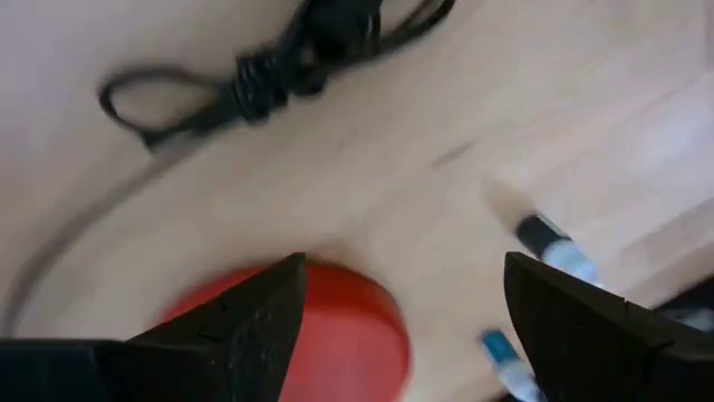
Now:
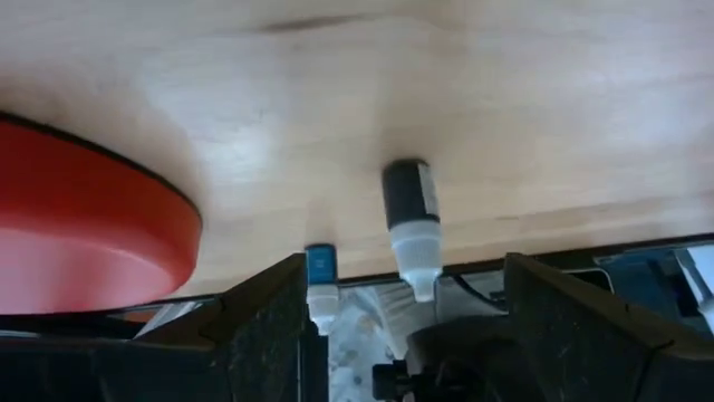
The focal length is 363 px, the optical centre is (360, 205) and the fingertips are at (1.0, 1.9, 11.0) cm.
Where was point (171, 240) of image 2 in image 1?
[381, 313]
